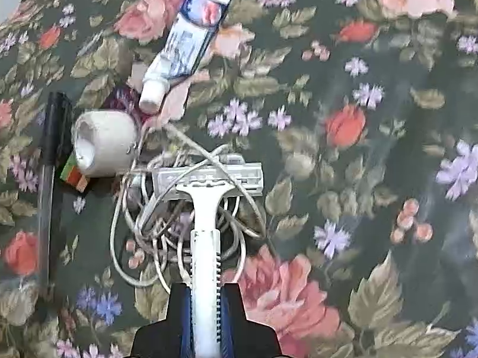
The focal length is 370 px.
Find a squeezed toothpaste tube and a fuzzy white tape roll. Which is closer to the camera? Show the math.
Squeezed toothpaste tube: pixel (200, 15), depth ≈ 21.8 cm
Fuzzy white tape roll: pixel (105, 136), depth ≈ 18.9 cm
Depths: 18.9 < 21.8
Closer: fuzzy white tape roll
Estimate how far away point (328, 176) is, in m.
0.156
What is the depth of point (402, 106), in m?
0.148
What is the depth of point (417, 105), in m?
0.144
